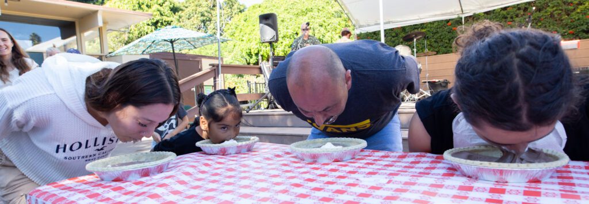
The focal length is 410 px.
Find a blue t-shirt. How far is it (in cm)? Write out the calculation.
Pixel: (364, 91)
Endpoints: (279, 104), (418, 75)
Size in pixels = √((418 − 279)² + (104 − 75)²) = 142 px
Actual size ≈ 54.8 cm
Distance = focal length × actual size ÷ size in pixels = 410 × 54.8 ÷ 142 = 158.2 cm
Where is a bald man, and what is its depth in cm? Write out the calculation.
Pixel: (347, 91)
Endpoints: (270, 79), (417, 92)
Size in pixels = √((417 − 270)² + (92 − 79)²) = 148 px
Actual size ≈ 55.7 cm
Distance = focal length × actual size ÷ size in pixels = 410 × 55.7 ÷ 148 = 154.3 cm
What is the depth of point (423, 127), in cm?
136.7
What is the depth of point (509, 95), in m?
0.90
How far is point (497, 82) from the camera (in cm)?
91.0
